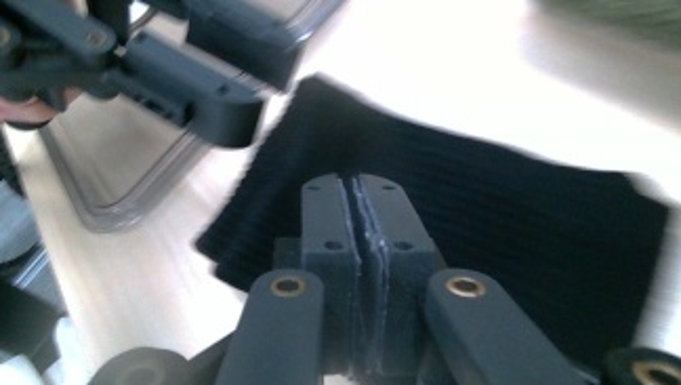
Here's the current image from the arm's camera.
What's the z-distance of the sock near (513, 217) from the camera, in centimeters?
12.3 centimetres
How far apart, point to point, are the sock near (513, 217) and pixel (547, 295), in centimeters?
2.3 centimetres
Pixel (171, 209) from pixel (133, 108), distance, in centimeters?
8.3 centimetres
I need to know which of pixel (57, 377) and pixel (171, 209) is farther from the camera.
Pixel (57, 377)
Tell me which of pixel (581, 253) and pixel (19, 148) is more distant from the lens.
Pixel (19, 148)
